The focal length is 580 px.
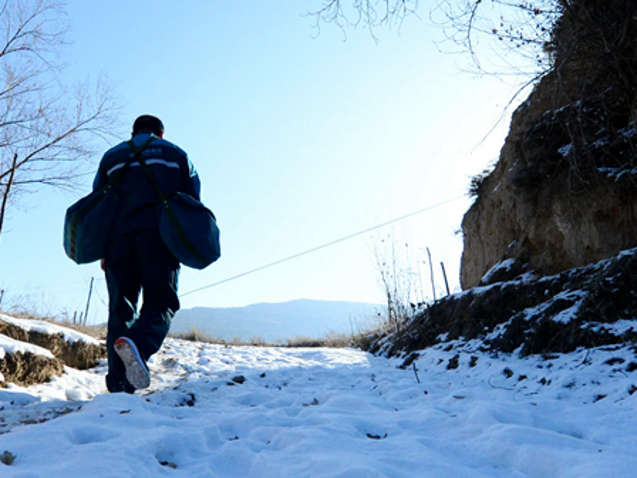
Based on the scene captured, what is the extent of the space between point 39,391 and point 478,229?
320 inches

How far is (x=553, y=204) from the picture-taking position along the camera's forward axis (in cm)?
779

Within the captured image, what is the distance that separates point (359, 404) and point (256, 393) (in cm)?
102

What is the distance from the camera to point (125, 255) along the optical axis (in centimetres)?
433

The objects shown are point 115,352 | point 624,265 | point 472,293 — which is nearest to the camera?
point 115,352

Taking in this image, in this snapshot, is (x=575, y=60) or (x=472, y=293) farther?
(x=472, y=293)

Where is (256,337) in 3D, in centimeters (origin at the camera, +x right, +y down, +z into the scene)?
(-163, 271, 1535)

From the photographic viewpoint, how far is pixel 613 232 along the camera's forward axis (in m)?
6.92

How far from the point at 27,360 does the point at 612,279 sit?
17.2ft

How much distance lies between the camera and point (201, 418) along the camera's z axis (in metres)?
3.09

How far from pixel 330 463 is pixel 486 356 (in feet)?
13.3

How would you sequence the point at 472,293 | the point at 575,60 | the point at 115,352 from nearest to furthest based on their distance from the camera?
the point at 115,352
the point at 575,60
the point at 472,293

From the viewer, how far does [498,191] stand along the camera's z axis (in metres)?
9.76

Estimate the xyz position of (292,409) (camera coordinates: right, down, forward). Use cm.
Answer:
(-16, 106, 350)

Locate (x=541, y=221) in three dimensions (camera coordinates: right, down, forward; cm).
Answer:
(311, -21, 801)

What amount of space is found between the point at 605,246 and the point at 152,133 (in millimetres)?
5380

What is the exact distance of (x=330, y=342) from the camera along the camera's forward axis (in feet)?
51.0

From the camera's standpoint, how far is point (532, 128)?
8.20 m

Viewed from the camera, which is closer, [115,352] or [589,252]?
[115,352]

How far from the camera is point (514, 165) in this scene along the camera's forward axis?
902 centimetres

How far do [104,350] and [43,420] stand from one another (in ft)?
9.86

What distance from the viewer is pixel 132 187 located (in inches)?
171

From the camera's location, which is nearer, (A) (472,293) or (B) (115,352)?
(B) (115,352)
